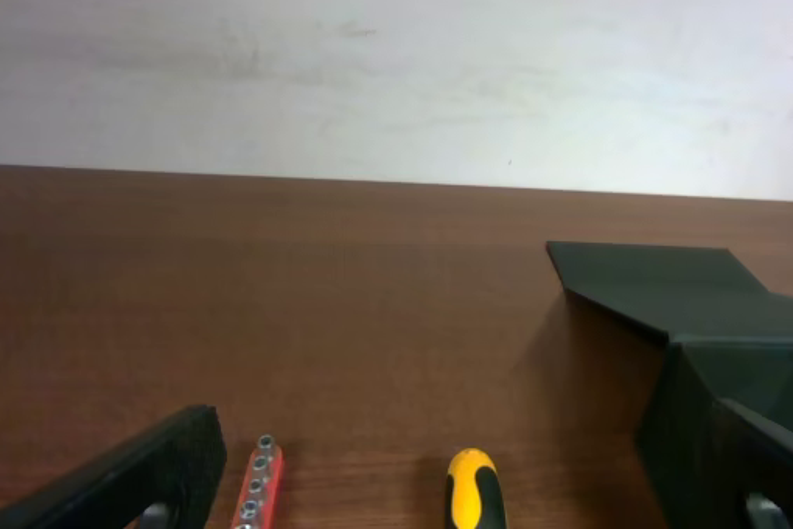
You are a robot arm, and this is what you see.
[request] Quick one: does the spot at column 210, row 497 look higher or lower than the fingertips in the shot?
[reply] lower
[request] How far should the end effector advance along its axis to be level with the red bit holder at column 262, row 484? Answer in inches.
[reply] 4.0 inches
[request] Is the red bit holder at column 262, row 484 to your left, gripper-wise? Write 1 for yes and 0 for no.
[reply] 1
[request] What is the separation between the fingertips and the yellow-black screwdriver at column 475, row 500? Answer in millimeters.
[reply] 162 millimeters
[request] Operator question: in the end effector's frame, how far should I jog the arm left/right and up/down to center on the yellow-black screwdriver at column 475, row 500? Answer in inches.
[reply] 0.2 inches to the right, 5.3 inches down
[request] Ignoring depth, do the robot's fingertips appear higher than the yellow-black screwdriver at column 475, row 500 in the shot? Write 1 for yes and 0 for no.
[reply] 1
